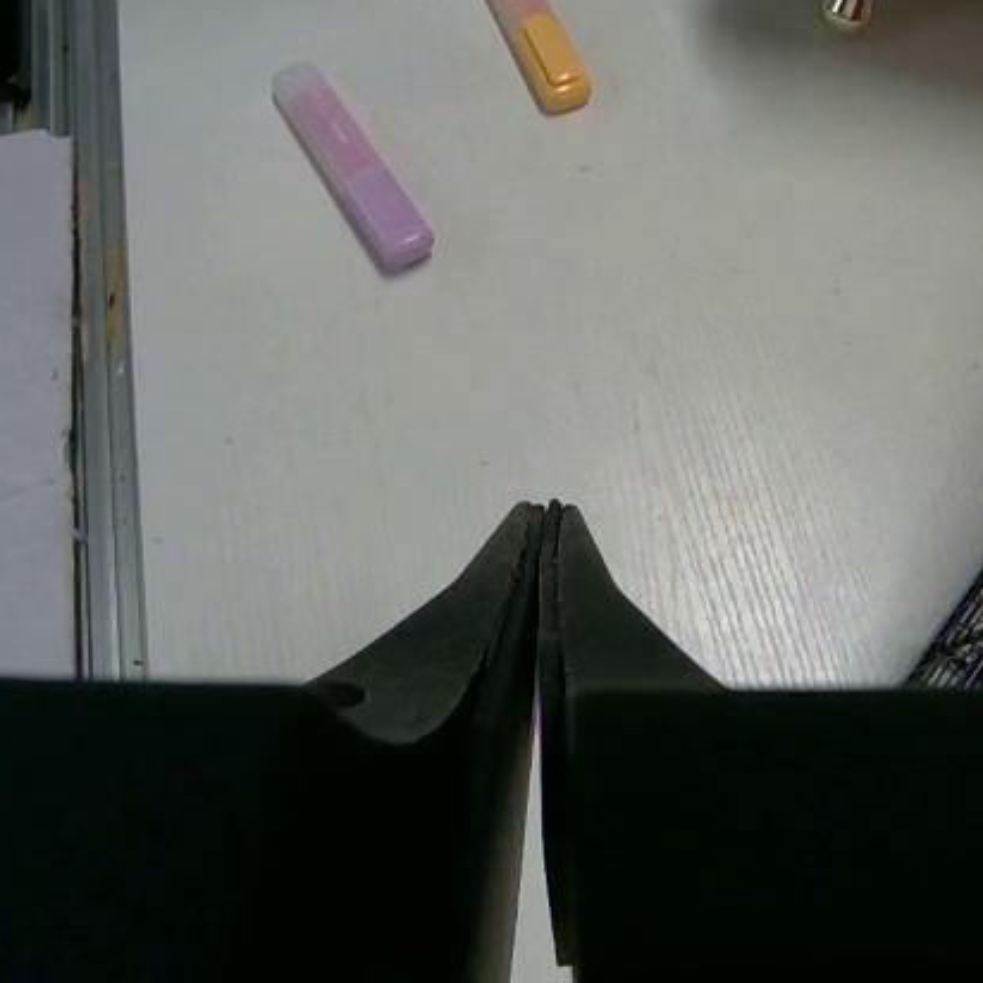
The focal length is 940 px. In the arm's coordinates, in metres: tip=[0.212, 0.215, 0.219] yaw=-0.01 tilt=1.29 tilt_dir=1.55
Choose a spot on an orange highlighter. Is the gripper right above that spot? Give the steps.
Orange highlighter: pixel (549, 63)
Going straight down, the gripper lands at: (548, 693)
Gap right in the image ≈ -0.005 m
Gap up in the image ≈ 0.275 m
Image right, in the arm's axes = (cos(yaw), sin(yaw)) = (cos(-0.01), sin(-0.01)) = (1.000, -0.010)
Image up, in the arm's axes = (-sin(yaw), cos(yaw)) = (0.010, 1.000)
Move = gap right × image right + gap up × image up = -0.005 × (1.000, -0.010) + 0.275 × (0.010, 1.000) = (-0.002, 0.275) m
Target = tip + move = (0.212, 0.215) + (-0.002, 0.275) = (0.210, 0.490) m
Length of the move = √((-0.002)² + 0.275²) = 0.275 m
Lined up (within 0.02 m)? 0.275 ≥ 0.02, so no
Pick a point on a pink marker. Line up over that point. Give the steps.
Pink marker: pixel (390, 225)
Going straight down, the gripper lands at: (548, 693)
Gap right in the image ≈ -0.070 m
Gap up in the image ≈ 0.187 m
Image right, in the arm's axes = (cos(yaw), sin(yaw)) = (cos(-0.01), sin(-0.01)) = (1.000, -0.010)
Image up, in the arm's axes = (-sin(yaw), cos(yaw)) = (0.010, 1.000)
Move = gap right × image right + gap up × image up = -0.070 × (1.000, -0.010) + 0.187 × (0.010, 1.000) = (-0.068, 0.188) m
Target = tip + move = (0.212, 0.215) + (-0.068, 0.188) = (0.144, 0.403) m
Length of the move = √((-0.068)² + 0.188²) = 0.200 m
Lined up to begin with (within 0.02 m)? 0.200 ≥ 0.02, so no
